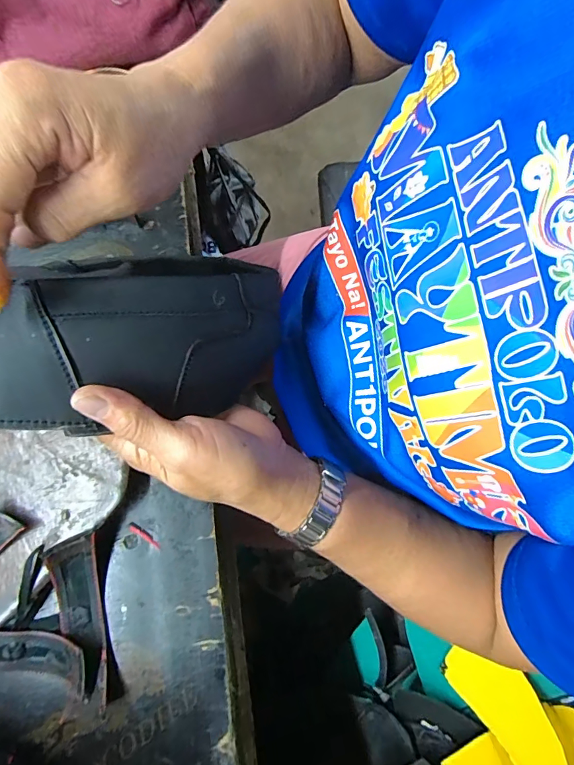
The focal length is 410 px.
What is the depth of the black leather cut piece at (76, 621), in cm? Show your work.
Endpoints: (75, 537), (100, 711)
Real size ~ 12.7 cm
Apparent size = sqrt((100 - 75)**2 + (711 - 537)**2) = 176 px
Depth = focal length * real size / apparent size = 410 * 12.7 / 176 = 29.6 cm
